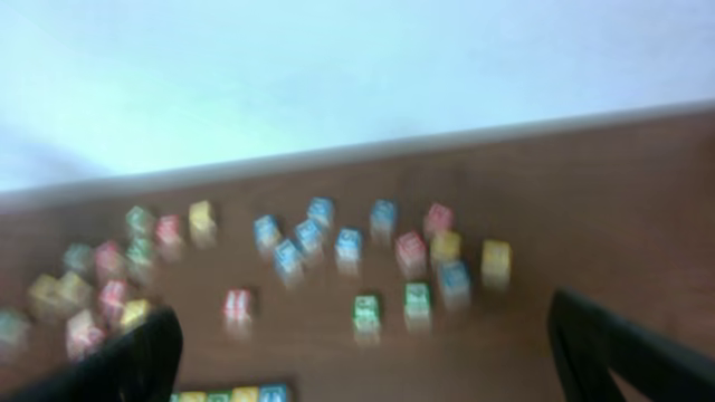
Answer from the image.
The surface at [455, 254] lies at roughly 469 mm from the camera.
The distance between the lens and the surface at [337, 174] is 623 mm.
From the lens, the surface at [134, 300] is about 521 mm away.
